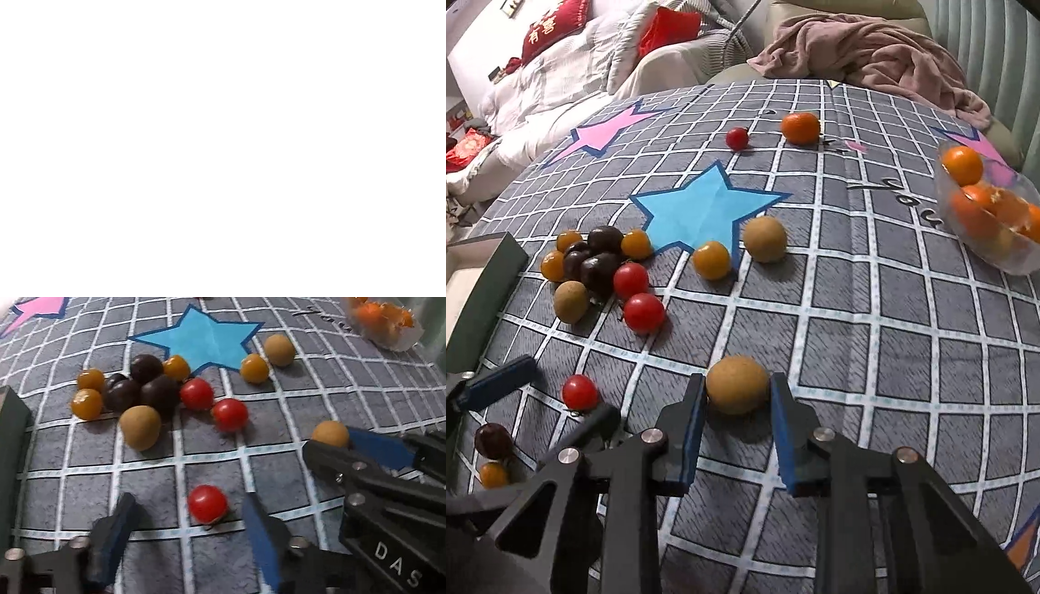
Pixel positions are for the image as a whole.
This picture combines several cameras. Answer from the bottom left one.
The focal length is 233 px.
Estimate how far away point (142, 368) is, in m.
0.153
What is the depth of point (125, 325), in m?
0.220
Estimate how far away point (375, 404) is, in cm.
15.2
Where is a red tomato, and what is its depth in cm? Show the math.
Pixel: (208, 504)
Edges: (195, 487), (218, 520)
Apparent size = sqrt((218 - 195)^2 + (520 - 487)^2) = 40 px
Physical size: about 2.0 cm
Distance from the camera = focal length * physical size / apparent size = 233 * 2.0 / 40 = 11.7 cm
